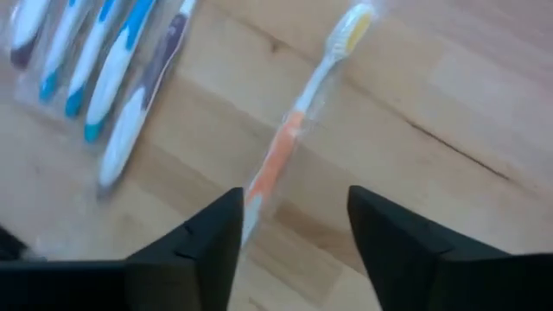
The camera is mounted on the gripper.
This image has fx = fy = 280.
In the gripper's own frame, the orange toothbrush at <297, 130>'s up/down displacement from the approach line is 0.5 inches up.
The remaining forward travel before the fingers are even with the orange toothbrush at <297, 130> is 2.3 inches.
